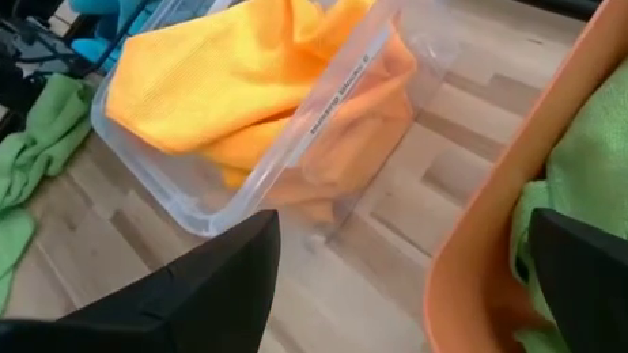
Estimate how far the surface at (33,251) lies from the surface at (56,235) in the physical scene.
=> ~0.040 m.
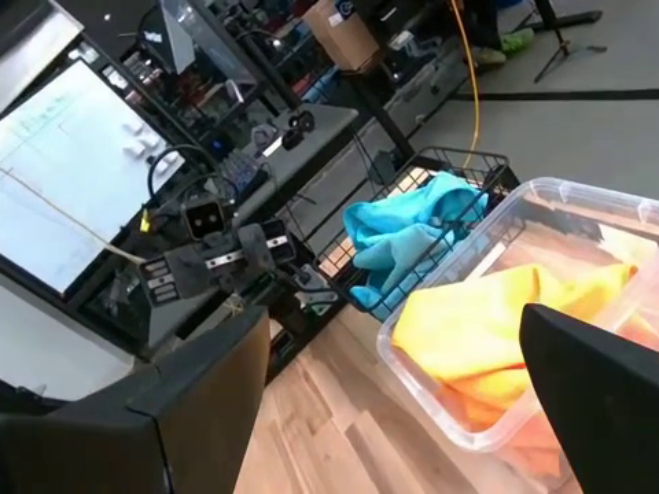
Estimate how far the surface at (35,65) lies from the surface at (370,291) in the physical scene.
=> ~3.269 m.
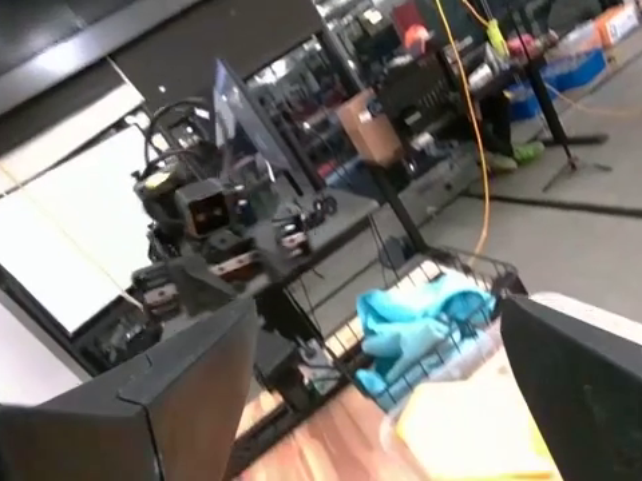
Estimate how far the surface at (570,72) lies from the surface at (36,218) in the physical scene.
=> ~4.541 m.
